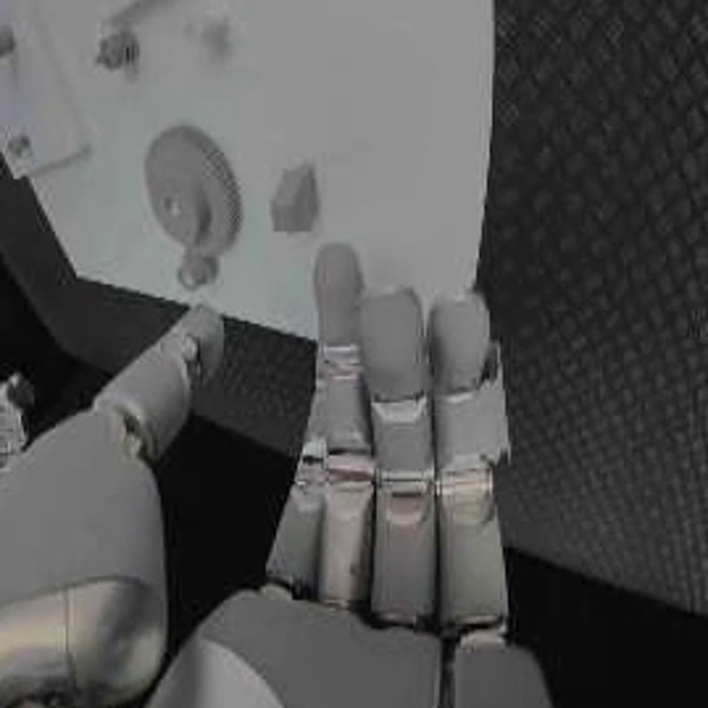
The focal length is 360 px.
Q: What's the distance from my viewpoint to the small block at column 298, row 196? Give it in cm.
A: 14.1 cm
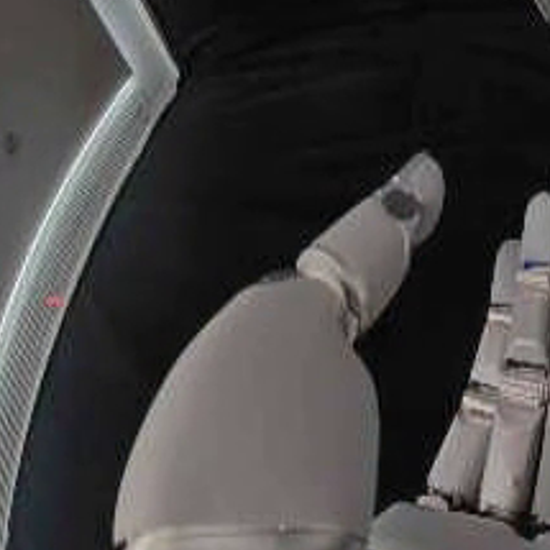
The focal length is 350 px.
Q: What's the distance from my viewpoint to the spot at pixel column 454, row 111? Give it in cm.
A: 85.7 cm
